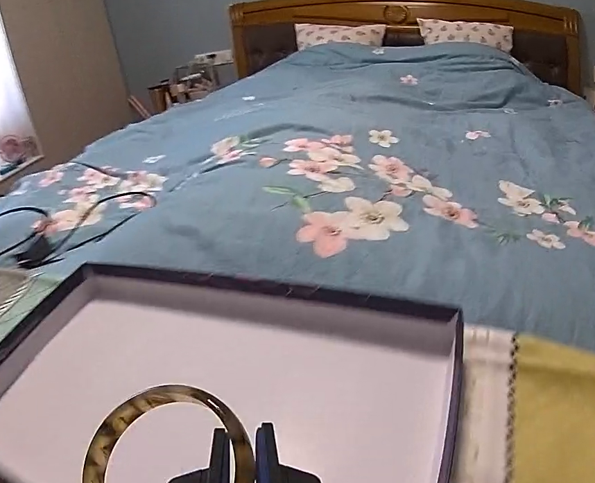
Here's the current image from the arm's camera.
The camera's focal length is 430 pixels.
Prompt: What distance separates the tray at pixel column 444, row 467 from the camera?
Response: roughly 158 mm

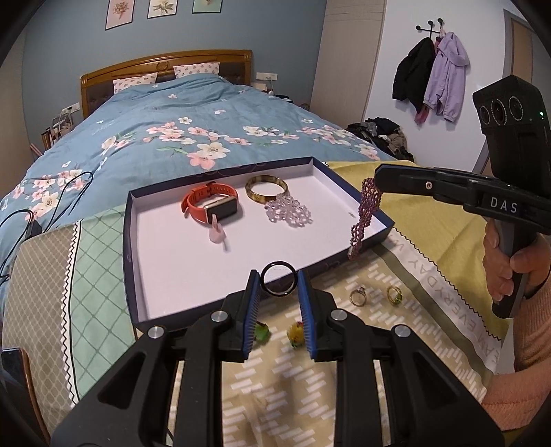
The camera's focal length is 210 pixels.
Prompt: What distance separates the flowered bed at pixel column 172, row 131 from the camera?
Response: roughly 611 mm

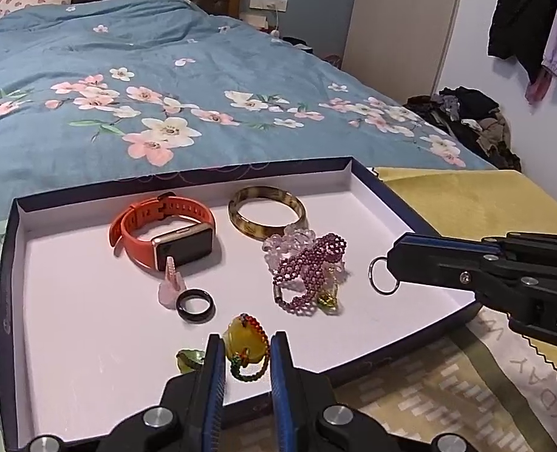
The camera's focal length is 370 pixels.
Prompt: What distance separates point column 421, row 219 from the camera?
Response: roughly 291 mm

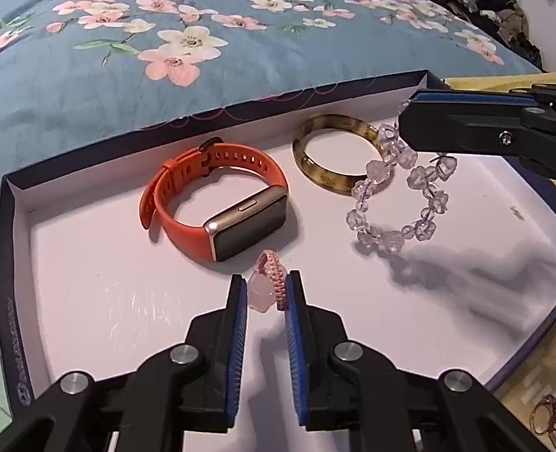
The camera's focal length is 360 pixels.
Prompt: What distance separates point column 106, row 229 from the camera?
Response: roughly 170 mm

